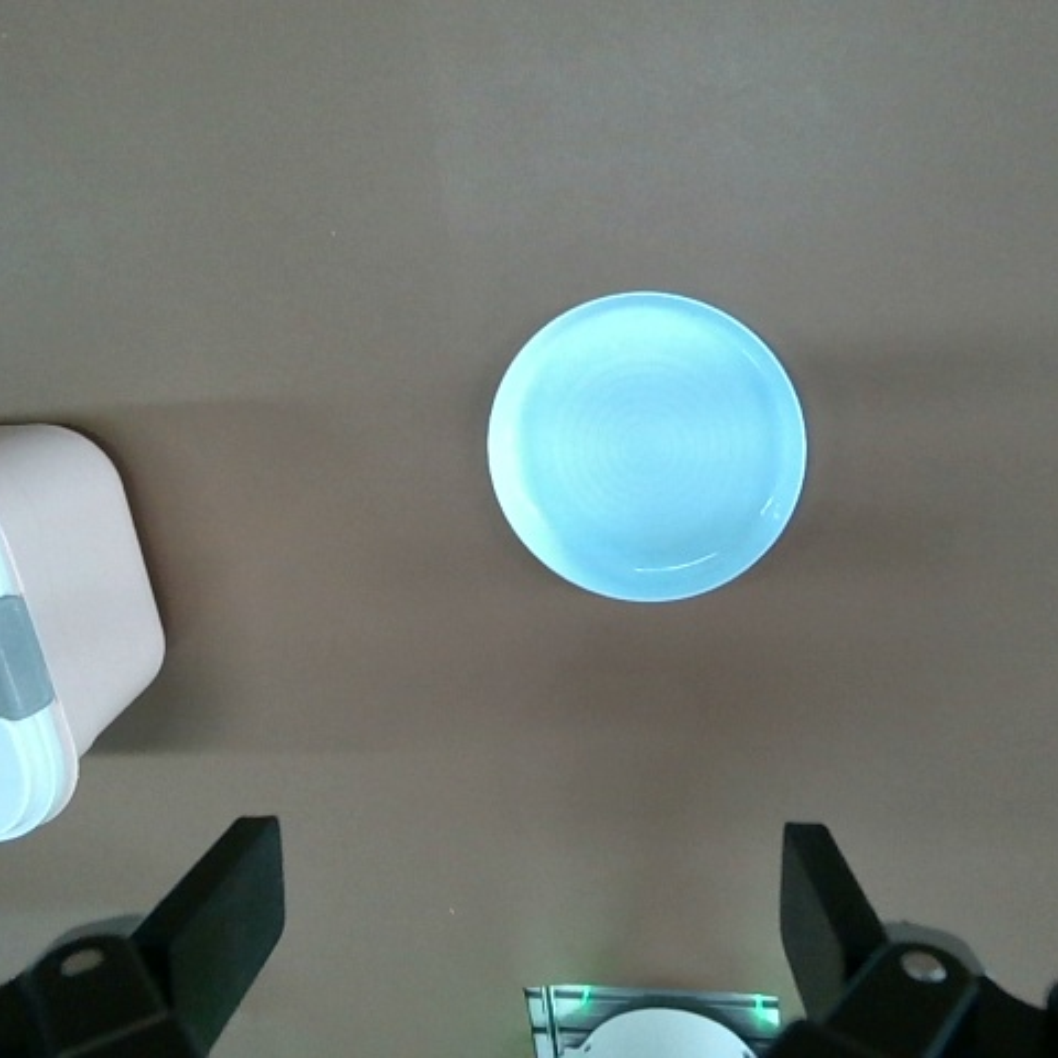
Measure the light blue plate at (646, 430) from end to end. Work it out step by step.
Physical size ≈ 18.4 cm
Edges: (488, 447), (805, 447)
Size in pixels = 805 − 488 = 317 px
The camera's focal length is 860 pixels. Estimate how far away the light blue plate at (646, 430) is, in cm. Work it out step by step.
Distance = focal length × physical size ÷ size in pixels = 860 × 18.4 ÷ 317 = 49.9 cm
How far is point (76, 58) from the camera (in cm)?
47.8
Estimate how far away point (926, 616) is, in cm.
52.1
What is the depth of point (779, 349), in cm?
48.1
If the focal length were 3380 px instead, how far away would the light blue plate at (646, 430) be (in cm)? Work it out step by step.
Distance = focal length × physical size ÷ size in pixels = 3380 × 18.4 ÷ 317 = 196.2 cm
